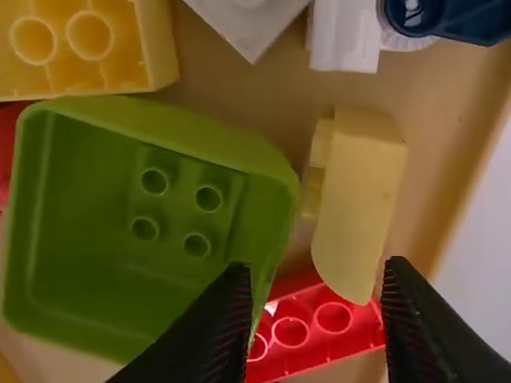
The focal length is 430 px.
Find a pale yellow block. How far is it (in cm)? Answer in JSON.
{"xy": [360, 190], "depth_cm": 10.9}
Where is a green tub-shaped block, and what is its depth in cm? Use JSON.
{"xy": [124, 224], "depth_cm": 12.9}
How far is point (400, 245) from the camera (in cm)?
14.8
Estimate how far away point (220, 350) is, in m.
0.069
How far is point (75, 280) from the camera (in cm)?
12.2
